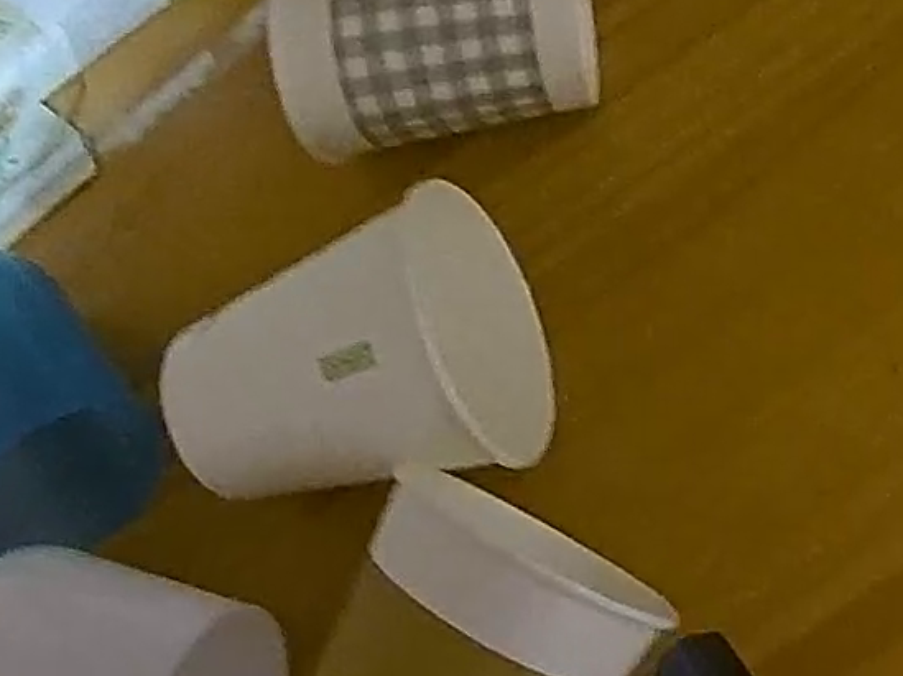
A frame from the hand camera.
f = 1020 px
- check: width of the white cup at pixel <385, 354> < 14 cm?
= yes
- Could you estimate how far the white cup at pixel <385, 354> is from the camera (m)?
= 0.227
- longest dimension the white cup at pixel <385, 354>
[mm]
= 102
